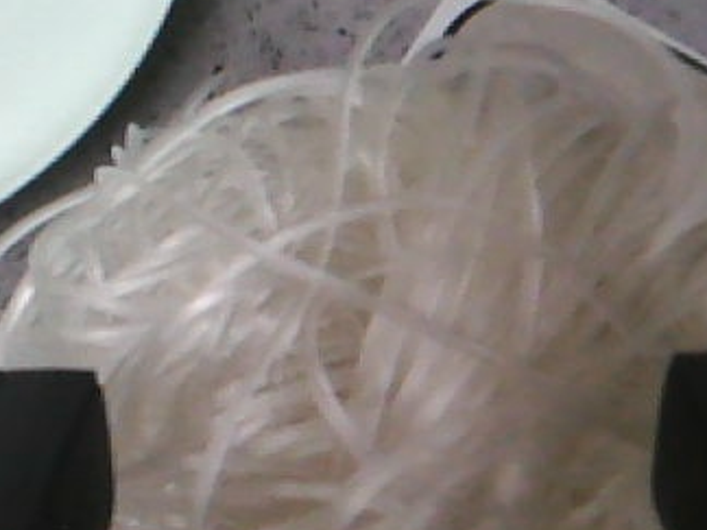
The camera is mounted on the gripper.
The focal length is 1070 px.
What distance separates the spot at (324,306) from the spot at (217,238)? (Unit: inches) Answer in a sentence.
The actual distance between the spot at (324,306) and the spot at (217,238) is close to 0.8 inches.
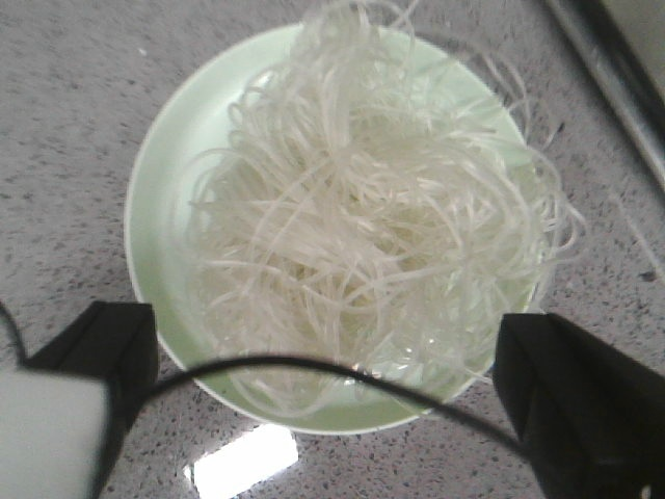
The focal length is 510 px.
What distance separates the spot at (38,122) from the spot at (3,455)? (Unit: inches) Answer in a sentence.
The actual distance between the spot at (38,122) and the spot at (3,455) is close to 8.5 inches.
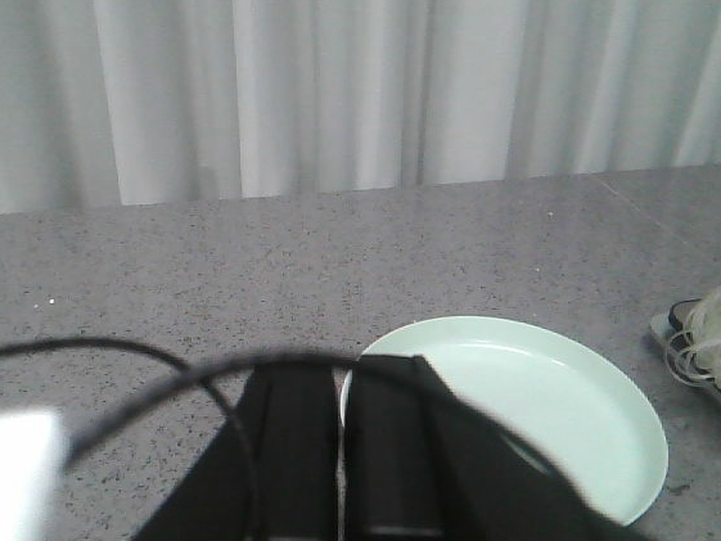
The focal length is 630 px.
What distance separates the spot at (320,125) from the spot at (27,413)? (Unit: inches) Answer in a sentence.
The actual distance between the spot at (320,125) and the spot at (27,413) is close to 16.6 inches.
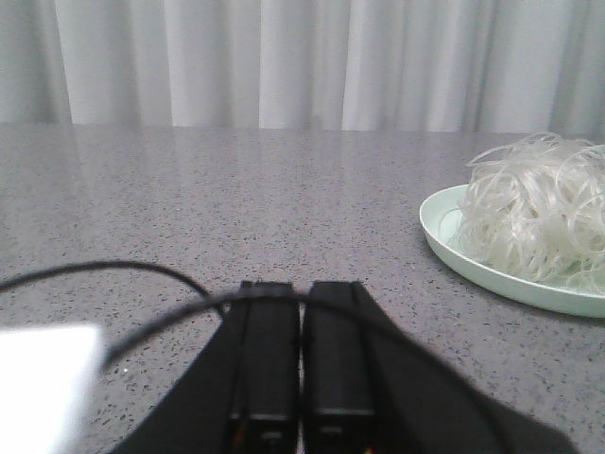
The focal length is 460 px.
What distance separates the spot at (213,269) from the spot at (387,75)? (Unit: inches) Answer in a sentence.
The actual distance between the spot at (213,269) and the spot at (387,75) is close to 18.9 inches.
